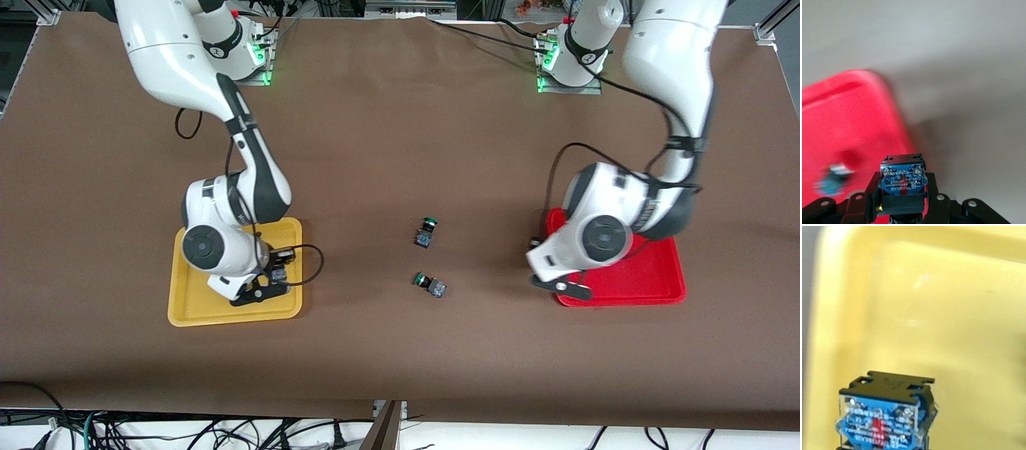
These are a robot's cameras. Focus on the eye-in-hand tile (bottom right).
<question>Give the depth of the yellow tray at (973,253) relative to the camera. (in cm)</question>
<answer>18.6 cm</answer>
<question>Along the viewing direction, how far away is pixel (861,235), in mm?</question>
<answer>166 mm</answer>
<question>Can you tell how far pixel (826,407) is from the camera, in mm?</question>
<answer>190 mm</answer>
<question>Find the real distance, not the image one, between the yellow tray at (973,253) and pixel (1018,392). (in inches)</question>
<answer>3.7 in</answer>
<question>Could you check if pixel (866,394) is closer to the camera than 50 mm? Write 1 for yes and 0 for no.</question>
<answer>0</answer>
